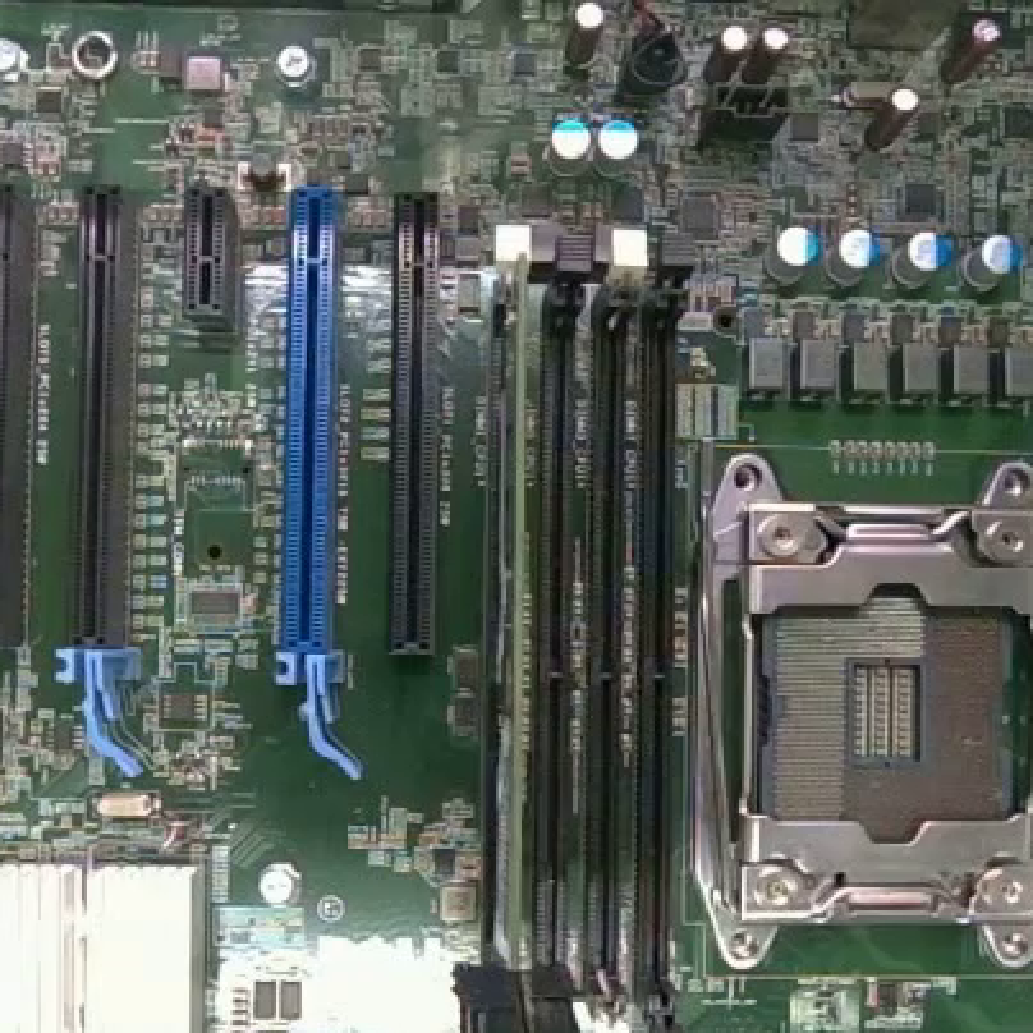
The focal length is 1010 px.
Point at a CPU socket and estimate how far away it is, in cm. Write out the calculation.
Pixel: (893, 768)
Edges: (894, 507), (894, 921)
Size in pixels = 921 − 507 = 414 px
True size ≈ 8.4 cm
Distance from the camera = focal length × true size / size in pixels = 1010 × 8.4 / 414 = 20.5 cm
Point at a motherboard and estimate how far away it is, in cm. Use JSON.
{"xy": [627, 497], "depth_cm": 20.7}
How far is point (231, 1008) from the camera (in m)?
0.203
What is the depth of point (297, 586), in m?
0.199
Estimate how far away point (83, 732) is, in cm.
20.4
